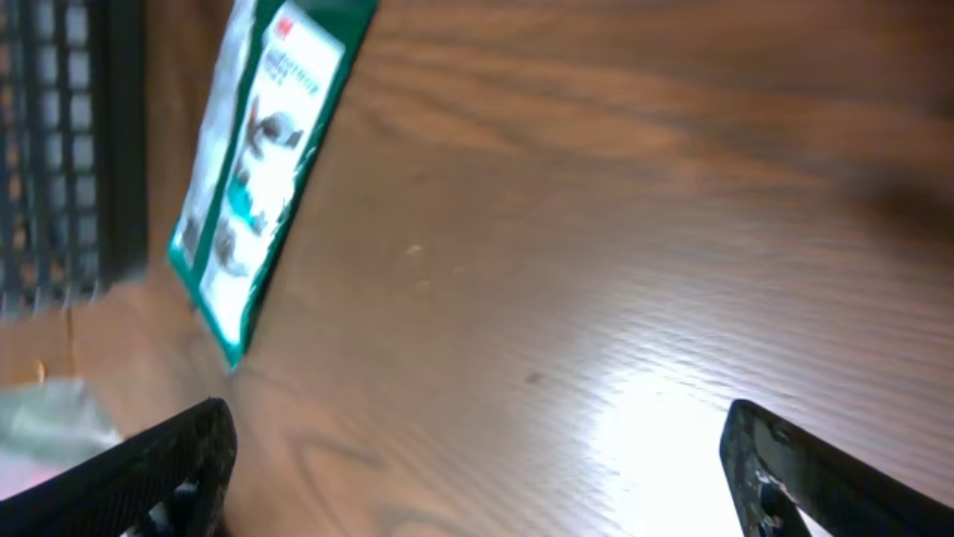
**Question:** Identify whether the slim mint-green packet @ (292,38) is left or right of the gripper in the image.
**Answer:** left

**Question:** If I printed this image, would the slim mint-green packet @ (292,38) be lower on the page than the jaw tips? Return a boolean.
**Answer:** false

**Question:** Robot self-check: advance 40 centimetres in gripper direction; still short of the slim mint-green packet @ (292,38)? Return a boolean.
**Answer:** false

